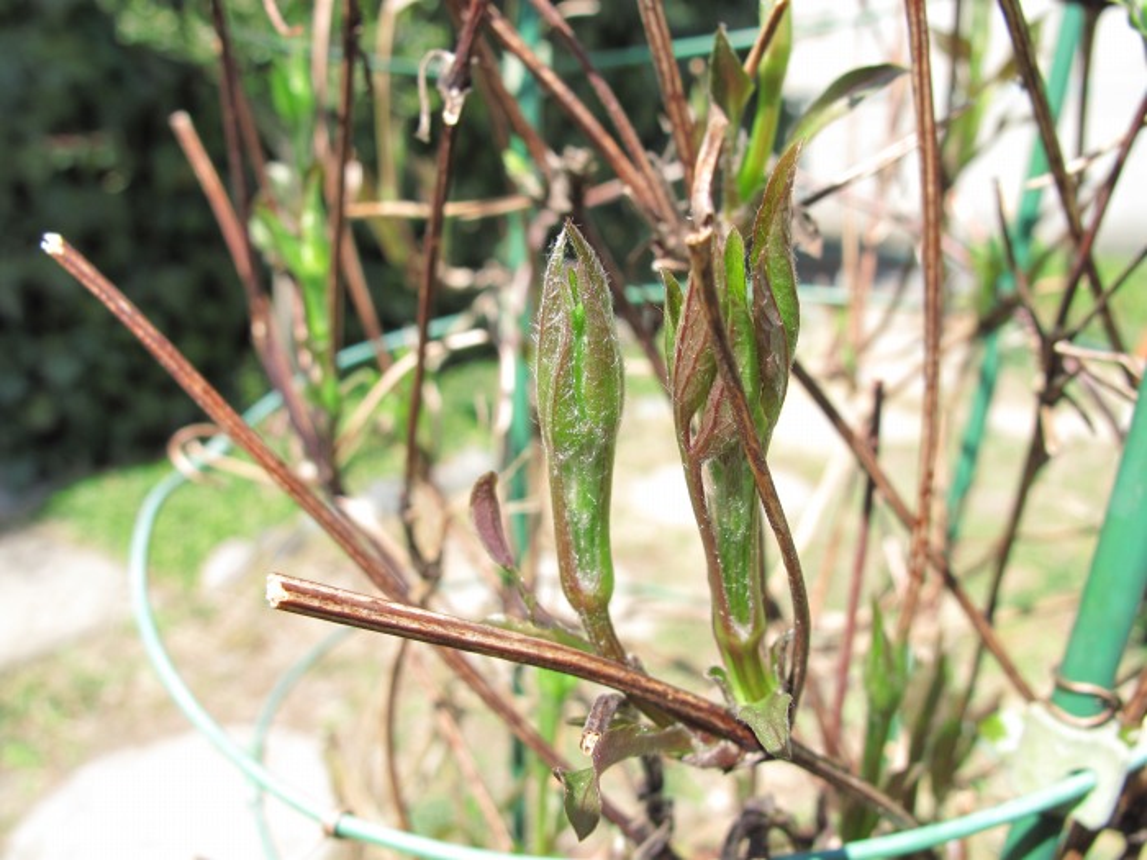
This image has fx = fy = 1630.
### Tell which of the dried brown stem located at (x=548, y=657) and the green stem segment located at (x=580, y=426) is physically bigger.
the dried brown stem

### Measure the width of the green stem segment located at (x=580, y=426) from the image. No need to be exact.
1 centimeter

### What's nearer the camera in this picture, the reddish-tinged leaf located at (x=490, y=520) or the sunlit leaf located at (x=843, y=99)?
the reddish-tinged leaf

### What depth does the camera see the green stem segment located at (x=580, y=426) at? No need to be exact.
20 centimeters

